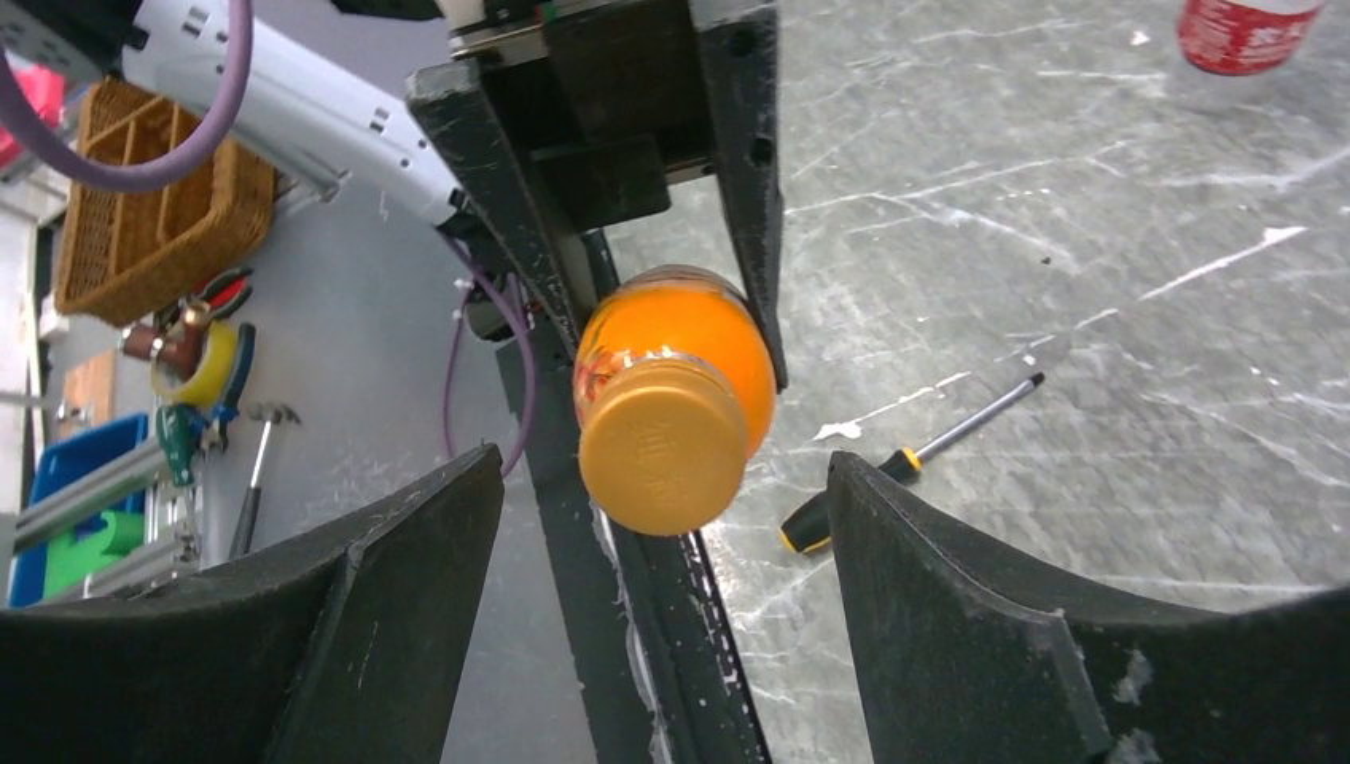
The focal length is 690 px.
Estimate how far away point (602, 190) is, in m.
0.245
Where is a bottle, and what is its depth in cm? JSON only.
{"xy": [672, 378], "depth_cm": 15.9}
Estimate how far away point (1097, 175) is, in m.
0.478
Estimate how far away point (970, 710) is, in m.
0.073
